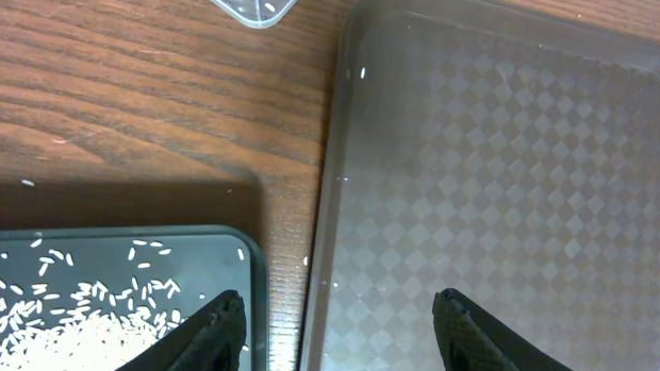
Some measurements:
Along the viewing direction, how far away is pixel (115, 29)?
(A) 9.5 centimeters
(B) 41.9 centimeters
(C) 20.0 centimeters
(C) 20.0 centimeters
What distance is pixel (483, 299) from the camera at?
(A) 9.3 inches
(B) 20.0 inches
(A) 9.3 inches
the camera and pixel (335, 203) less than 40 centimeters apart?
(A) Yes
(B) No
(A) Yes
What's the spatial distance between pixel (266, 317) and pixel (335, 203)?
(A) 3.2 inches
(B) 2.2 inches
(A) 3.2 inches
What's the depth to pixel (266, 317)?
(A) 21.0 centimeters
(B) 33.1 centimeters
(A) 21.0 centimeters
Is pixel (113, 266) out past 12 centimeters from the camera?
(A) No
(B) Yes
(B) Yes
